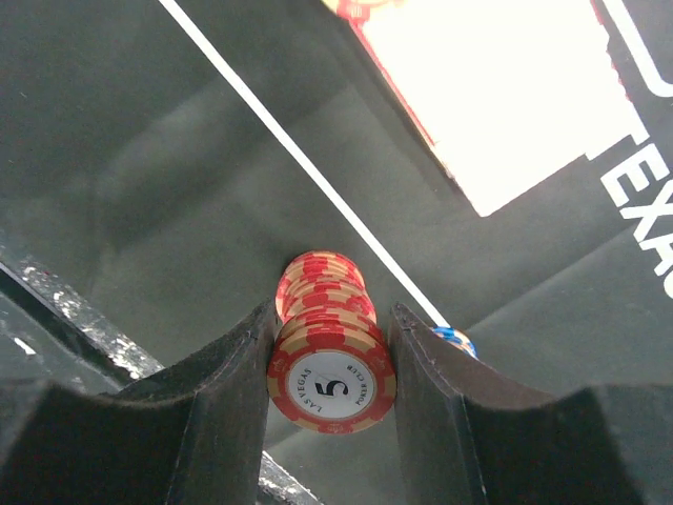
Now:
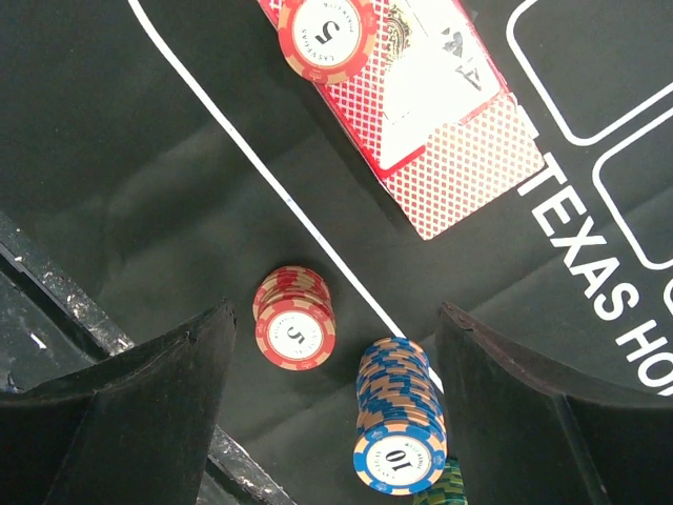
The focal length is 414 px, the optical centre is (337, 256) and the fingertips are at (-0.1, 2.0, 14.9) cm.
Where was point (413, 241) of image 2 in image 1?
[462, 216]
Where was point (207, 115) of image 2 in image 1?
[211, 70]
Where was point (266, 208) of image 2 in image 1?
[286, 183]
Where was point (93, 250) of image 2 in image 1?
[80, 241]
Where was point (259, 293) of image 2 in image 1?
[282, 284]
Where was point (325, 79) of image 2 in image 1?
[366, 16]
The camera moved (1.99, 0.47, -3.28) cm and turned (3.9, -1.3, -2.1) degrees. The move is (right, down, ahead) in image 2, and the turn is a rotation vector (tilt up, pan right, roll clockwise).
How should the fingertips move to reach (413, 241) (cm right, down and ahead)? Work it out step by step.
Same point in image 1: (462, 216)
Lens distortion: small
Without the rotation = (462, 216) rotated by (-3.9, 1.3, 2.1) degrees = (473, 249)
Disparity in x = 473 - 413 = 60 px
Pixels from centre = 473 - 337 = 136 px
Depth = (focal length * move right - pixels from centre * move ahead) / disparity = (414 * 1.99 - 136 * (-3.28)) / 60 = (823.86 - (-446.08)) / 60 = 1269.94 / 60 = 21.2 cm
Right of the camera = (x - centre x) * depth / focal length = (413 - 337) * 21.2 / 414 = 3.9 cm
Down from the camera = (y - centre y) * depth / focal length = (241 - 256) * 21.2 / 414 = -0.8 cm
From the fingertips = (right, down, depth) - fingertips = (3.9, -0.8, 21.2) - (-0.1, 2.0, 14.9) = (4.0, -2.8, 6.3) cm
Between the fingers? no
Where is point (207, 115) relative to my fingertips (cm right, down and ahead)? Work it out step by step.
Same point in image 1: (211, 70)
Lens distortion: small
Without the rotation = (211, 70) rotated by (-3.9, 1.3, 2.1) degrees = (231, 100)
Disparity in x = 231 - 207 = 24 px
Pixels from centre = 231 - 337 = -106 px
Depth = (focal length * move right - pixels from centre * move ahead) / disparity = (414 * 1.99 - (-106) * (-3.28)) / 24 = (823.86 - 347.68) / 24 = 476.18 / 24 = 19.8 cm
Right of the camera = (x - centre x) * depth / focal length = (207 - 337) * 19.8 / 414 = -6.2 cm
Down from the camera = (y - centre y) * depth / focal length = (115 - 256) * 19.8 / 414 = -6.7 cm
From the fingertips = (right, down, depth) - fingertips = (-6.2, -6.7, 19.8) - (-0.1, 2.0, 14.9) = (-6.1, -8.7, 4.9) cm
Between the fingers? no
